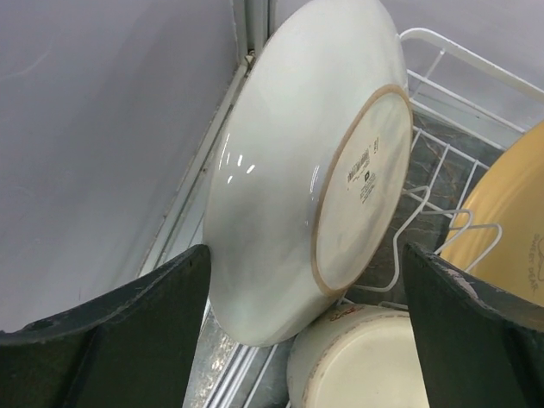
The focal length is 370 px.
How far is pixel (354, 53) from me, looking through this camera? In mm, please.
168 mm
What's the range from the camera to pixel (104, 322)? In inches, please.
3 in
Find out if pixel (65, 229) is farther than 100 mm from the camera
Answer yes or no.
Yes
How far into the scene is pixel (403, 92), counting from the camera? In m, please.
0.21 m
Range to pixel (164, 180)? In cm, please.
35 cm
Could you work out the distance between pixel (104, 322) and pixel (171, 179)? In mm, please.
299 mm
